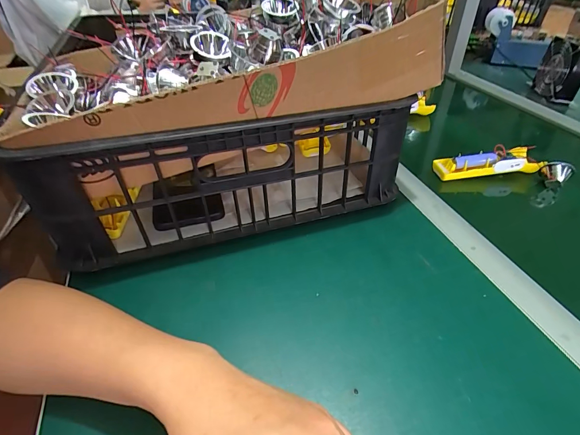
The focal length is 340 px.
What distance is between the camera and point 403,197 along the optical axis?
44.6cm

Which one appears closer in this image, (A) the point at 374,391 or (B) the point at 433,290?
(A) the point at 374,391

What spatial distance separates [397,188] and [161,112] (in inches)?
11.76

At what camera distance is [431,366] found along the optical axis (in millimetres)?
268

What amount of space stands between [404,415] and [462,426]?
4.1 centimetres

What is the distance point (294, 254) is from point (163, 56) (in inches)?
9.69

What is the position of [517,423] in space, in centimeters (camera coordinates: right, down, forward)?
(16.8, 15.2, 23.2)

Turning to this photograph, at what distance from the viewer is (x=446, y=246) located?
0.374m

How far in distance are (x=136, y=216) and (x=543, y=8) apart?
1.268m

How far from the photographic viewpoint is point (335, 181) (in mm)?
453

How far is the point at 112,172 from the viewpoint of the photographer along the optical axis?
0.312 metres

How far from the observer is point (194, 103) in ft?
0.978

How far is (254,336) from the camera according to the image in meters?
0.309

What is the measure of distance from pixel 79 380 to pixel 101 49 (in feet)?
1.188

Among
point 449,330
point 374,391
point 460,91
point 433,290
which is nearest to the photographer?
point 374,391

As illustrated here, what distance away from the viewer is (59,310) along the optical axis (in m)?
0.256

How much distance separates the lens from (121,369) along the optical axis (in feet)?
0.696

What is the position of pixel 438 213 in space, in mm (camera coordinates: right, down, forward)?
(190, -5, 415)

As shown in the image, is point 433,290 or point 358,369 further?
point 433,290

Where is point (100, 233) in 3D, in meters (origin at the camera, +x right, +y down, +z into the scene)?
(-0.182, 0.016, 0.346)

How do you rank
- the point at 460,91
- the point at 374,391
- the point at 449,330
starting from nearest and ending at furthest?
the point at 374,391, the point at 449,330, the point at 460,91

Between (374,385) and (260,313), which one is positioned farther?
(260,313)

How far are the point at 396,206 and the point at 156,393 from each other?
337 mm
